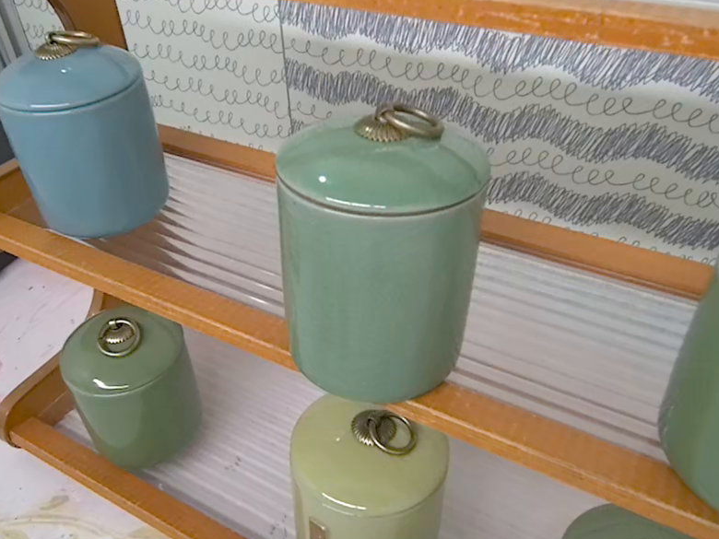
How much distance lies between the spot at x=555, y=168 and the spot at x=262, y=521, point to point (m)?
Roughly 0.353 m.
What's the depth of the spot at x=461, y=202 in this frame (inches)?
Roughly 8.4 in.
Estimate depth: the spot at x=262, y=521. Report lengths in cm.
Roughly 38.3 cm.
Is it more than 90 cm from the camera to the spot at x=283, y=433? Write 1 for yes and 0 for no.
0
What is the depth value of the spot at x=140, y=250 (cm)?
Roughly 34.8 cm.
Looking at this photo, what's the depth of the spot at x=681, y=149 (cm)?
Roughly 47.6 cm.
